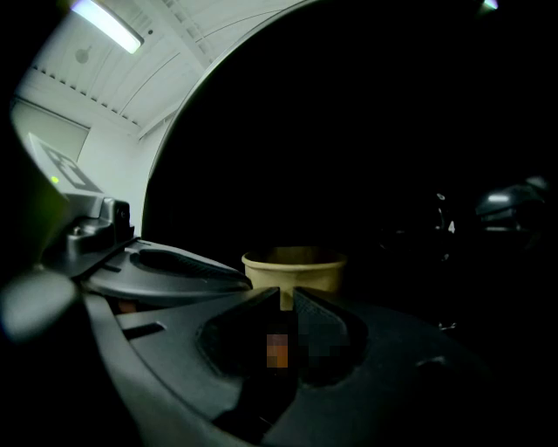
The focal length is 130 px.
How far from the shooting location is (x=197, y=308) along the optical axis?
59mm
